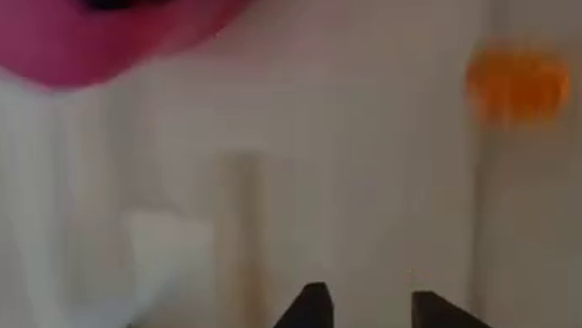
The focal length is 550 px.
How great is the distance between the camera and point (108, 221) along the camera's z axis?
231 millimetres

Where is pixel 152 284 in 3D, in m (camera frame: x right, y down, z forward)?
(-0.055, 0.049, 0.226)

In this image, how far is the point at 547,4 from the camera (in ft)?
0.442

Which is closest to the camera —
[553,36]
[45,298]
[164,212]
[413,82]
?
[553,36]

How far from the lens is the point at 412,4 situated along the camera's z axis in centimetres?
15.2

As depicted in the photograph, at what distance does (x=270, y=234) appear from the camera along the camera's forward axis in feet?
0.626

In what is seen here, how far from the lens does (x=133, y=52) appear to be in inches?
6.09

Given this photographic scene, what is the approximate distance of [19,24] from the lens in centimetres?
18.2

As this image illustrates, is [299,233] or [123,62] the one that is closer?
[123,62]

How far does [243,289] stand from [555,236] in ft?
0.363

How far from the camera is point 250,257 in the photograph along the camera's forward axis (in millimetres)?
198

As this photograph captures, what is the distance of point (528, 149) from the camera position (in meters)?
0.143

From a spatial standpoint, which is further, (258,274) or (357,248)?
(258,274)

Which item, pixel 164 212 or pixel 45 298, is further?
pixel 45 298

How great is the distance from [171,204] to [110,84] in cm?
4.9

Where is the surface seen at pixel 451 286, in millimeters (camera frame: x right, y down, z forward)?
(49, 37, 161)

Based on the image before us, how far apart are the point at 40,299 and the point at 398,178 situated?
0.190 m

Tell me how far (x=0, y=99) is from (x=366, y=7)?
16.7cm

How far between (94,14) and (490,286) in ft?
0.495

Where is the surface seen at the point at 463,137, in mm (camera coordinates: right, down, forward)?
(48, -7, 151)

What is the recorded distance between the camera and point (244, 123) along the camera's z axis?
0.614 feet

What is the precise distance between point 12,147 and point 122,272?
72mm

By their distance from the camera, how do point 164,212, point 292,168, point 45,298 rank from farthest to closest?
point 45,298, point 164,212, point 292,168
